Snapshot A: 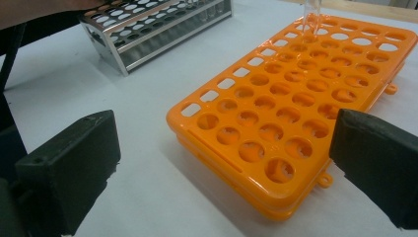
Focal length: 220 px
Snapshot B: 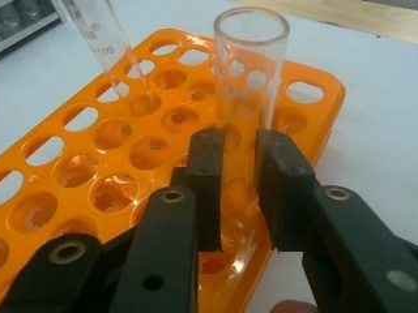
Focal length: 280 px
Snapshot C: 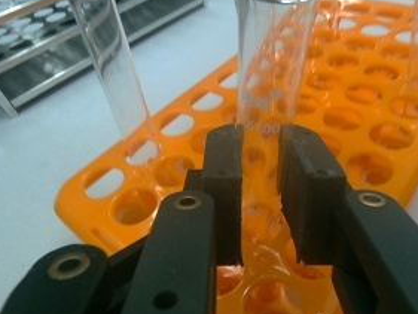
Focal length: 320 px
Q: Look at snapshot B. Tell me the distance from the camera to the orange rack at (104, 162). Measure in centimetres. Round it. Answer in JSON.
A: {"estimate_cm": 12}
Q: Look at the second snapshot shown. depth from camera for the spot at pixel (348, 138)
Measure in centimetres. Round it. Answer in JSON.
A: {"estimate_cm": 18}
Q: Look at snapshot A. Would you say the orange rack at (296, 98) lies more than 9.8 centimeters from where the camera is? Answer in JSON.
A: {"estimate": true}
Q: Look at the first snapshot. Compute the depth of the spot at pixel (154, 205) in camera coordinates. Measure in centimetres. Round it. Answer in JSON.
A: {"estimate_cm": 18}
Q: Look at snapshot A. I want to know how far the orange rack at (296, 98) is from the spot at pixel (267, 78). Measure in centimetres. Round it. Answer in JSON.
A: {"estimate_cm": 3}
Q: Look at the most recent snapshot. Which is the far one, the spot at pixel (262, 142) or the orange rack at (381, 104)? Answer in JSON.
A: {"estimate": "orange rack at (381, 104)"}
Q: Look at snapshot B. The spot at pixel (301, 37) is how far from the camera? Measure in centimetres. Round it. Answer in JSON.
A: {"estimate_cm": 25}
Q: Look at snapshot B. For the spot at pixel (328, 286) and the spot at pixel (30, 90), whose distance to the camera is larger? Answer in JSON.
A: {"estimate": "spot at pixel (30, 90)"}
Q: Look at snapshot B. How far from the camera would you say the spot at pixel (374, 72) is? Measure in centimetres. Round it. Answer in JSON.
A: {"estimate_cm": 22}
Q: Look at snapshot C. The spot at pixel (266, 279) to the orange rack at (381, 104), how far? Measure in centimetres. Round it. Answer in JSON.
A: {"estimate_cm": 10}
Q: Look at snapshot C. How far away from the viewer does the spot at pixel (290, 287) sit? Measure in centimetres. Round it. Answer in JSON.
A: {"estimate_cm": 10}
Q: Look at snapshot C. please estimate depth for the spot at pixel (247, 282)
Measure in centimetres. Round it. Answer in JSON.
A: {"estimate_cm": 10}
